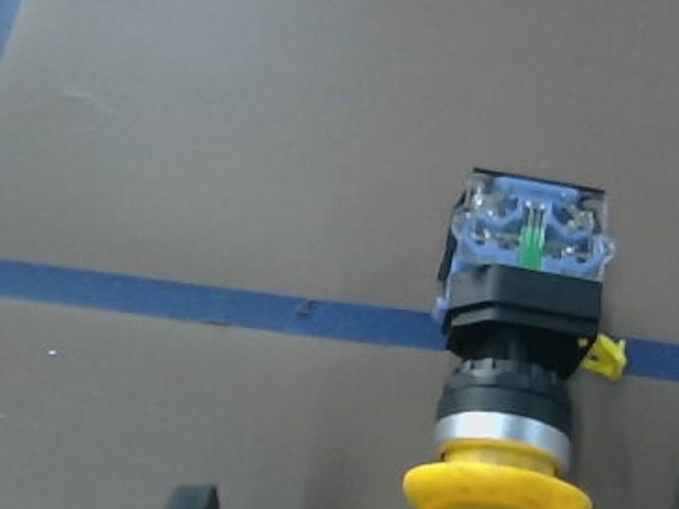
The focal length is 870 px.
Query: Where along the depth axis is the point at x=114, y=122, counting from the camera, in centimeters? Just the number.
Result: 24
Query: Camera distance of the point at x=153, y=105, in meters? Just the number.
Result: 0.24
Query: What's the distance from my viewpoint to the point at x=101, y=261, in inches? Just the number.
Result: 9
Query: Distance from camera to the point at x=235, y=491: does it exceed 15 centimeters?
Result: yes
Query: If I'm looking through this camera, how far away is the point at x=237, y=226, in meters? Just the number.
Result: 0.23
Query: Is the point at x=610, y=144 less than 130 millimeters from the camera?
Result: no
